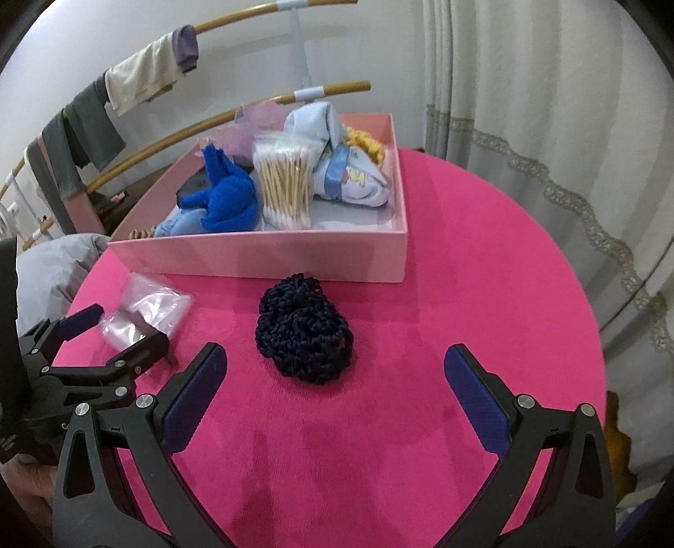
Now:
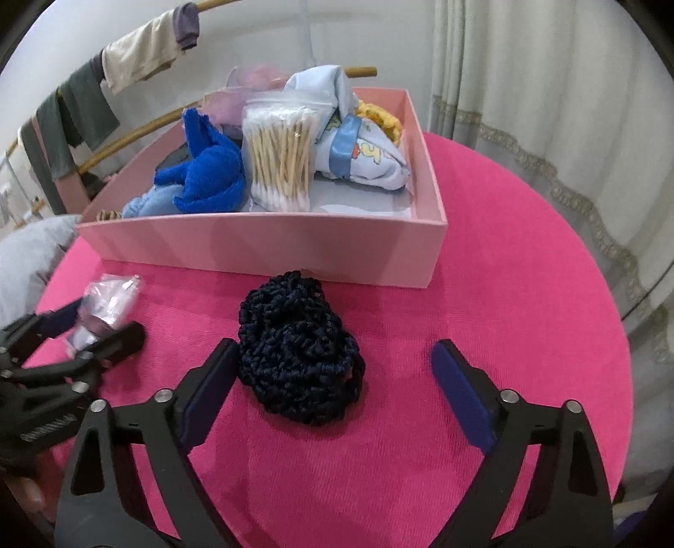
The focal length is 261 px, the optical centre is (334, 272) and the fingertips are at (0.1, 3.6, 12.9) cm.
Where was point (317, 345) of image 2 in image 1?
[318, 323]
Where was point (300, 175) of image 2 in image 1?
[301, 199]
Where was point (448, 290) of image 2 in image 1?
[420, 283]
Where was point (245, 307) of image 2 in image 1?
[264, 301]
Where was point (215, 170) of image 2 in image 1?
[233, 196]
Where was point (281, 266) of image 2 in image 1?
[289, 270]
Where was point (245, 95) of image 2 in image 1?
[253, 131]
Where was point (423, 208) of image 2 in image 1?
[399, 220]
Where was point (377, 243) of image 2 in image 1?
[362, 251]
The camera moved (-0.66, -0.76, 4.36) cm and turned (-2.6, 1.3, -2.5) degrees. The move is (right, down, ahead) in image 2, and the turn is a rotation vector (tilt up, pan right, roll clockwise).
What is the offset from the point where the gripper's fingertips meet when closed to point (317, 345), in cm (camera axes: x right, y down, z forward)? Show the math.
In image 1: (318, 323)
Lens distortion: small
With the camera's turn undone = (318, 323) rotated by (2.6, -1.3, 2.5) degrees = (310, 310)
Shift in y = 310 - 345 = -35 px
Pixels from centre = 310 - 272 = 38 px
Depth = (focal length * move down - pixels from centre * move ahead) / shift = (261 * (-0.76) - 38 * 4.36) / (-35) = (-198.36 - 165.68) / (-35) = -364.04 / (-35) = 10.4 cm
Right of the camera = (x - centre x) * depth / focal length = (317 - 334) * 10.4 / 261 = -0.7 cm
Down from the camera = (y - centre y) * depth / focal length = (345 - 272) * 10.4 / 261 = 2.9 cm
From the fingertips = (right, down, depth) - fingertips = (-0.7, 2.9, 10.4) - (0.1, 3.6, 12.9) = (-0.8, -0.7, -2.5) cm
Would the fingertips close on that exact spot? maybe
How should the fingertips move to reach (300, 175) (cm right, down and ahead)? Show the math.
In image 1: (301, 199)
Lens distortion: small
With the camera's turn undone = (301, 199) rotated by (2.6, -1.3, 2.5) degrees = (298, 184)
Shift in y = 184 - 175 = 9 px, too small to triangulate
Depth by eye: about 15.4 cm
Right of the camera: about -2.1 cm
Down from the camera: about -6.1 cm
From the fingertips = (right, down, depth) - fingertips = (-2.1, -6.1, 15.4) - (0.1, 3.6, 12.9) = (-2.2, -9.7, 2.5) cm
Would the fingertips close on that exact spot? no
